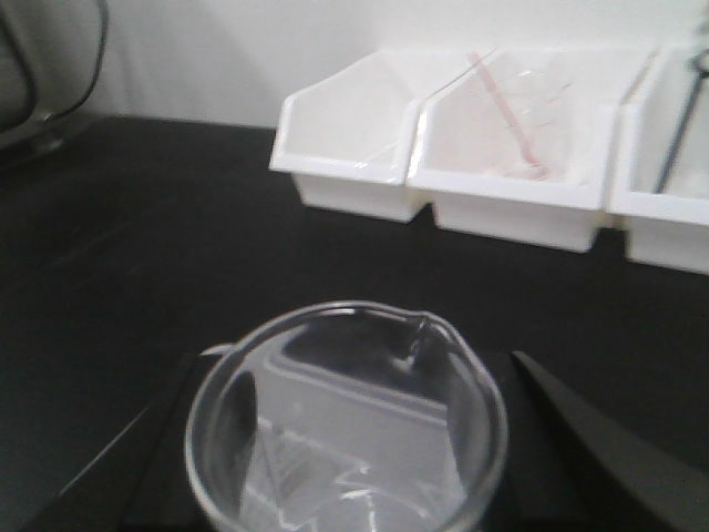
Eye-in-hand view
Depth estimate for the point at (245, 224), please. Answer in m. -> 0.564 m
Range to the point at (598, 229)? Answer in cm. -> 45.4 cm
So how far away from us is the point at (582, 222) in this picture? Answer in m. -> 0.415 m
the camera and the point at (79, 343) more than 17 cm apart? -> yep
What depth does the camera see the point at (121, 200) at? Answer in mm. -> 678 mm
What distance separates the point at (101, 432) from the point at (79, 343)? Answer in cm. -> 11.1 cm
